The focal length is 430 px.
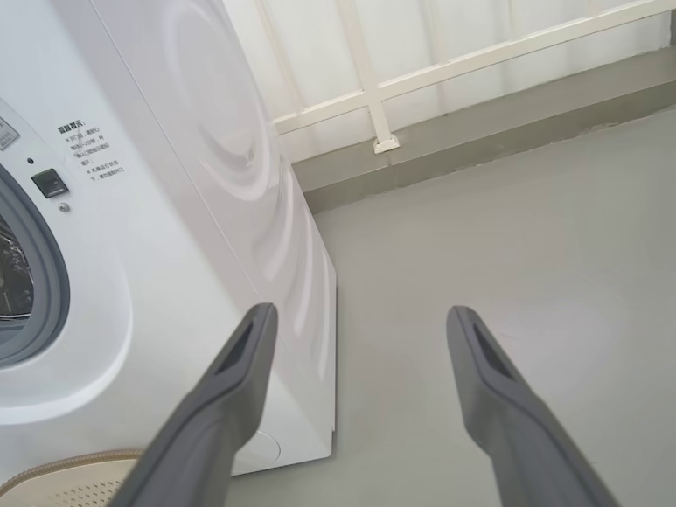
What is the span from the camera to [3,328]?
476mm

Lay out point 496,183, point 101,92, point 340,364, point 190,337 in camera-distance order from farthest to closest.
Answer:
point 496,183 → point 340,364 → point 190,337 → point 101,92

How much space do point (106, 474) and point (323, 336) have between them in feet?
1.07

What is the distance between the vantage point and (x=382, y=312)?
29.81 inches

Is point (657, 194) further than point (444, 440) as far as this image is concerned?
Yes

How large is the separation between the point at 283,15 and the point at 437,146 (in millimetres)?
473

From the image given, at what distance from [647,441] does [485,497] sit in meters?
0.18

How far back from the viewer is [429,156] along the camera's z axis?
1049mm

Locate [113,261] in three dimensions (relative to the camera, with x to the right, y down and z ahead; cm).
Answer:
(-19.9, 0.7, 38.9)

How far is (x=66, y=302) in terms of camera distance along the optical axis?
429 millimetres

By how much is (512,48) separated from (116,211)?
1001 millimetres

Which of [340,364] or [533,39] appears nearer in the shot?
[340,364]

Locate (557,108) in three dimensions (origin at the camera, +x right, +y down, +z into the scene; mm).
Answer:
(520, -343, 1005)

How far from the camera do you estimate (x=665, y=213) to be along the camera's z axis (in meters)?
0.70

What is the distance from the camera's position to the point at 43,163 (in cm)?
34.3

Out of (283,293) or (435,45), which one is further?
(435,45)

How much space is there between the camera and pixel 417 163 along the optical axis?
1.06 meters

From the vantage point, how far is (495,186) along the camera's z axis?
3.138 feet

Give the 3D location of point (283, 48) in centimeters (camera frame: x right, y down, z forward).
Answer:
(-12.9, -49.0, 102.7)

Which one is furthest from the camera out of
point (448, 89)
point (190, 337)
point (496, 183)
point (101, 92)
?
point (448, 89)

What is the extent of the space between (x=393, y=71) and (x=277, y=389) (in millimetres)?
879

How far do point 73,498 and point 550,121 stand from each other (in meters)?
1.14

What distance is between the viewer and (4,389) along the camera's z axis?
49.8 cm
